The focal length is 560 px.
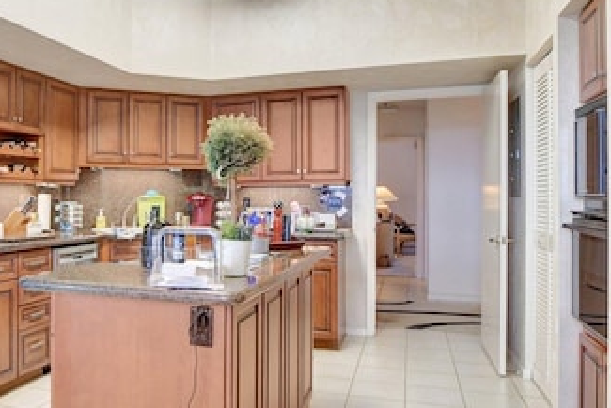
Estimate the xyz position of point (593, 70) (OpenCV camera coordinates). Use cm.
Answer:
(132, -64, 296)

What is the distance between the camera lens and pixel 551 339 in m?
3.52

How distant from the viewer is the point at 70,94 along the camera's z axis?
441 centimetres

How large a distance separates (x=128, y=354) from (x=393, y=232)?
359 inches

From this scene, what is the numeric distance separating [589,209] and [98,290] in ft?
7.80

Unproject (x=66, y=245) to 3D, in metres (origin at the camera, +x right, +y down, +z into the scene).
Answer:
(-1.71, 0.30, 3.75)

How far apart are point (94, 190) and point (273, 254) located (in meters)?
2.72

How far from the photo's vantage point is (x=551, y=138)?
3480 millimetres

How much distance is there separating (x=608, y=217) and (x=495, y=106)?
6.52 feet

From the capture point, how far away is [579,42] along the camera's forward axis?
3230 millimetres

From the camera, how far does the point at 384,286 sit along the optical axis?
832cm

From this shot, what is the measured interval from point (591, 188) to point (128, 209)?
3.81 meters

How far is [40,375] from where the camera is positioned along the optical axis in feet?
12.0

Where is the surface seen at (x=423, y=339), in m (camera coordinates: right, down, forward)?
(0.99, 1.19, 5.33)

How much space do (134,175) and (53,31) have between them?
227 cm

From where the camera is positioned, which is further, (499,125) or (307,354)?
(499,125)

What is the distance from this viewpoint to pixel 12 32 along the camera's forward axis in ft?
9.78

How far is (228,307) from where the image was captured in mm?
1792

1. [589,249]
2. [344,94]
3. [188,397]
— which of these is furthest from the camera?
[344,94]

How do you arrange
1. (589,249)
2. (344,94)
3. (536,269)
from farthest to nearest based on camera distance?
(344,94), (536,269), (589,249)

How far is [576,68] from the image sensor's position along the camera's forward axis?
329 cm

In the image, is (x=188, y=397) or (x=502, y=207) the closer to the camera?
(x=188, y=397)

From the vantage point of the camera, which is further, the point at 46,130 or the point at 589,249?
the point at 46,130
